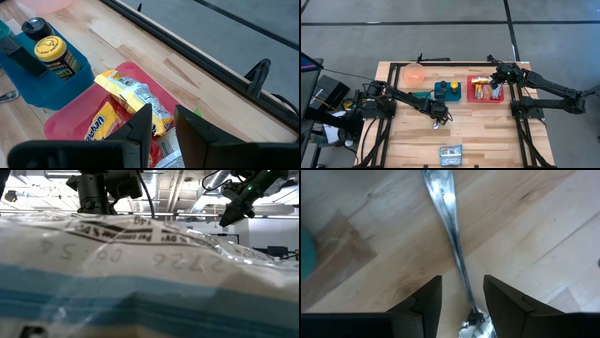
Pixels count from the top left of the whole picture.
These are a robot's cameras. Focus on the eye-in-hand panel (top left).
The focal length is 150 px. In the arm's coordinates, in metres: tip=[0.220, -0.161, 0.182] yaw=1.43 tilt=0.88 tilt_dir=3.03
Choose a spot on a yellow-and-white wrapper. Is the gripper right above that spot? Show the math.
Yellow-and-white wrapper: at (133, 94)
Spot straight below the gripper: (160, 135)
Error right in the picture ≈ -0.034 m
Error up in the picture ≈ 0.049 m
Picture right, in the arm's axes = (cos(yaw), sin(yaw)) = (cos(1.43), sin(1.43)) = (0.140, 0.990)
Picture up, in the arm's axes = (-sin(yaw), cos(yaw)) = (-0.990, 0.140)
Move = error right × picture right + error up × picture up = -0.034 × (0.140, 0.990) + 0.049 × (-0.990, 0.140) = (-0.053, -0.027) m
New position = tip + move = (0.220, -0.161) + (-0.053, -0.027) = (0.167, -0.188) m
Length of the move = √((-0.053)² + (-0.027)²) = 0.059 m
Lined up (within 0.02 m)? 0.059 ≥ 0.02, so no
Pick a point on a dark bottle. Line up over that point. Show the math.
Dark bottle: at (35, 27)
Spot straight below the gripper: (160, 135)
Error right in the picture ≈ -0.231 m
Error up in the picture ≈ 0.197 m
Picture right, in the arm's axes = (cos(yaw), sin(yaw)) = (cos(1.43), sin(1.43)) = (0.140, 0.990)
Picture up, in the arm's axes = (-sin(yaw), cos(yaw)) = (-0.990, 0.140)
Move = error right × picture right + error up × picture up = -0.231 × (0.140, 0.990) + 0.197 × (-0.990, 0.140) = (-0.227, -0.201) m
New position = tip + move = (0.220, -0.161) + (-0.227, -0.201) = (-0.007, -0.362) m
Length of the move = √((-0.227)² + (-0.201)²) = 0.303 m
Already lined up (within 0.02 m)? 0.303 ≥ 0.02, so no
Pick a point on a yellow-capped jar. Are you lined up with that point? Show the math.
Yellow-capped jar: at (53, 52)
Spot straight below the gripper: (160, 135)
Error right in the picture ≈ -0.173 m
Error up in the picture ≈ 0.131 m
Picture right, in the arm's axes = (cos(yaw), sin(yaw)) = (cos(1.43), sin(1.43)) = (0.140, 0.990)
Picture up, in the arm's axes = (-sin(yaw), cos(yaw)) = (-0.990, 0.140)
Move = error right × picture right + error up × picture up = -0.173 × (0.140, 0.990) + 0.131 × (-0.990, 0.140) = (-0.154, -0.153) m
New position = tip + move = (0.220, -0.161) + (-0.154, -0.153) = (0.066, -0.314) m
Length of the move = √((-0.154)² + (-0.153)²) = 0.217 m
Lined up (within 0.02 m)? 0.217 ≥ 0.02, so no
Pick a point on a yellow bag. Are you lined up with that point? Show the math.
Yellow bag: at (99, 122)
Spot straight below the gripper: (160, 135)
Error right in the picture ≈ -0.086 m
Error up in the picture ≈ 0.022 m
Picture right, in the arm's axes = (cos(yaw), sin(yaw)) = (cos(1.43), sin(1.43)) = (0.140, 0.990)
Picture up, in the arm's axes = (-sin(yaw), cos(yaw)) = (-0.990, 0.140)
Move = error right × picture right + error up × picture up = -0.086 × (0.140, 0.990) + 0.022 × (-0.990, 0.140) = (-0.034, -0.082) m
New position = tip + move = (0.220, -0.161) + (-0.034, -0.082) = (0.186, -0.243) m
Length of the move = √((-0.034)² + (-0.082)²) = 0.089 m
Lined up (within 0.02 m)? 0.089 ≥ 0.02, so no
